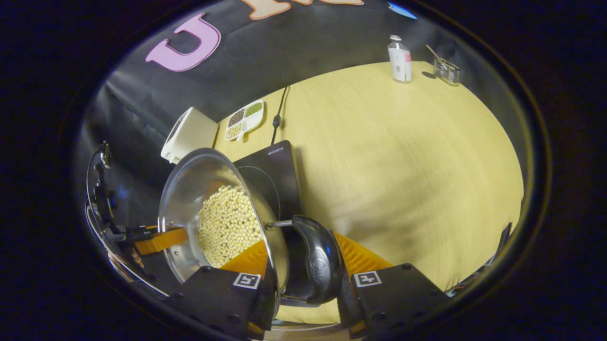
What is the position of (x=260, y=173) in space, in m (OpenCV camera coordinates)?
(-0.080, -0.002, 0.277)

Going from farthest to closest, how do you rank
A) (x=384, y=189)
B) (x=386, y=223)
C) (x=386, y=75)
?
(x=386, y=75), (x=384, y=189), (x=386, y=223)

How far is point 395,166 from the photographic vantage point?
23.8 cm

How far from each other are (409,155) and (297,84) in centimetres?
44.9

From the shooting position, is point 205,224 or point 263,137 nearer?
point 205,224

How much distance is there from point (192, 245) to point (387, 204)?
0.36 m

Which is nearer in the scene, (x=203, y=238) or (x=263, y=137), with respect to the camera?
(x=203, y=238)

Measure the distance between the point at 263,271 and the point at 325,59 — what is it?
1.928 ft

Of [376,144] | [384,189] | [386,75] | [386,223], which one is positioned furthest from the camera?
[386,75]

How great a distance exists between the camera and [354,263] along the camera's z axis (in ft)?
0.28

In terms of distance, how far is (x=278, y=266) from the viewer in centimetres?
9.4

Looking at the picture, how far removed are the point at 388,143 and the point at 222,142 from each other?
498 millimetres

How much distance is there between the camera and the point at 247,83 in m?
0.43

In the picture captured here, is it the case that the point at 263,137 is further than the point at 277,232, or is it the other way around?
the point at 263,137

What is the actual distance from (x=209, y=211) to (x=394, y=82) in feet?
1.89

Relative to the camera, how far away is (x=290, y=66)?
0.38 meters

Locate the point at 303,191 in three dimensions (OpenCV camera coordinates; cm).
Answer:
(-0.1, 3.6, 29.0)

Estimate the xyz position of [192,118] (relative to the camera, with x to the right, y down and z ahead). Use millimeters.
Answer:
(-382, -218, 390)

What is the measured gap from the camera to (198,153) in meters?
0.17

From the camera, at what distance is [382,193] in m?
0.23

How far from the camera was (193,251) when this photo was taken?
199 millimetres

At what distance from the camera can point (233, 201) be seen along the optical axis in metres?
0.21

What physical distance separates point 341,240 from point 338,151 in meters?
0.21
